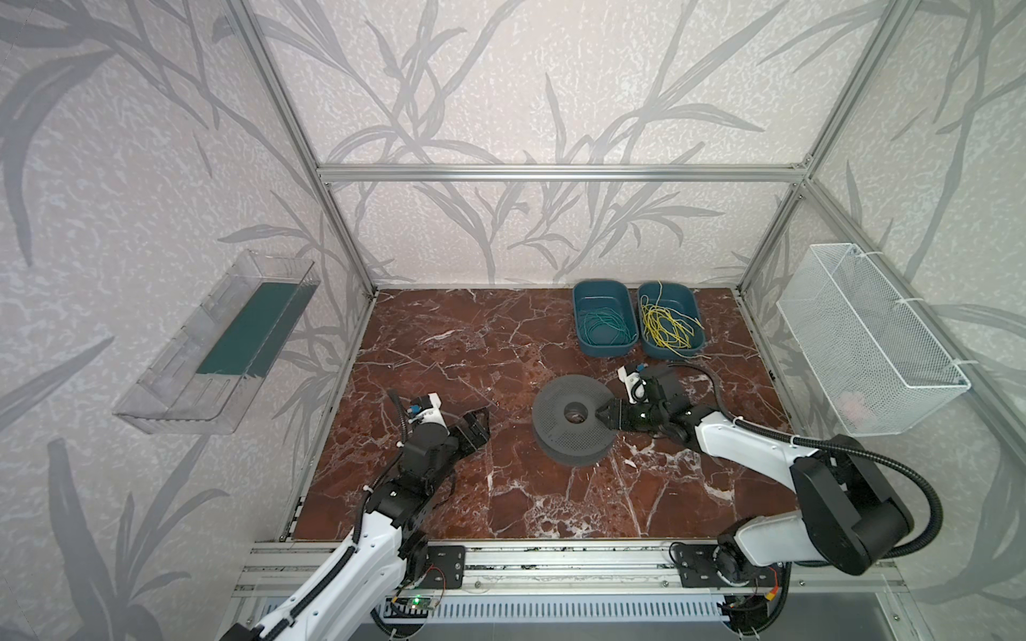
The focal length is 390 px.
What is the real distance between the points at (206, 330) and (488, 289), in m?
0.72
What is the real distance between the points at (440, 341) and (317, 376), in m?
0.32
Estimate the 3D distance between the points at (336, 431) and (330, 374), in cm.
19.1
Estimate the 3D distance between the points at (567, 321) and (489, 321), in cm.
22.8
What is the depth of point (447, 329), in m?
1.14
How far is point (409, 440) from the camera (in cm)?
62.5
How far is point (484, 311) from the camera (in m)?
1.18
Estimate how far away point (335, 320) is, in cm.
111.4
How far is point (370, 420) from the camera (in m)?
0.95
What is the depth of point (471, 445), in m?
0.74
